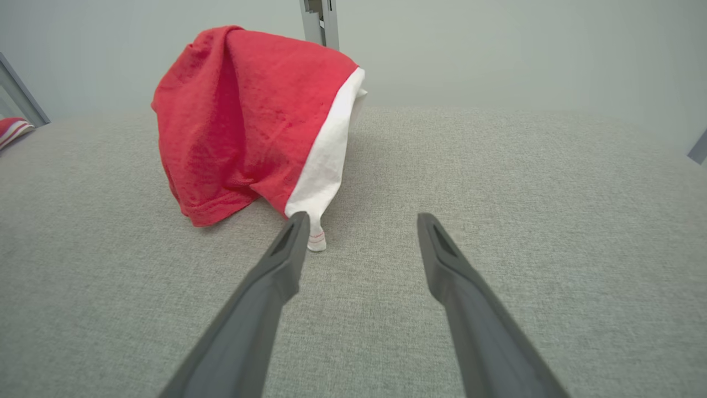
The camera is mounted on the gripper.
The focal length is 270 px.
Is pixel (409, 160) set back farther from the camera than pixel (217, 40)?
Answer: Yes.
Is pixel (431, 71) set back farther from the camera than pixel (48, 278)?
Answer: Yes.
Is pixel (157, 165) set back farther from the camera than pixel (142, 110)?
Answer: No.
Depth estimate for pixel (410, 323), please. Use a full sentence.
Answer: The distance between the camera and pixel (410, 323) comes out to 6.2 in.
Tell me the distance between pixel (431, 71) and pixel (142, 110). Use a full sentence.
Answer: Taking depth into account, pixel (431, 71) and pixel (142, 110) are 23.4 in apart.
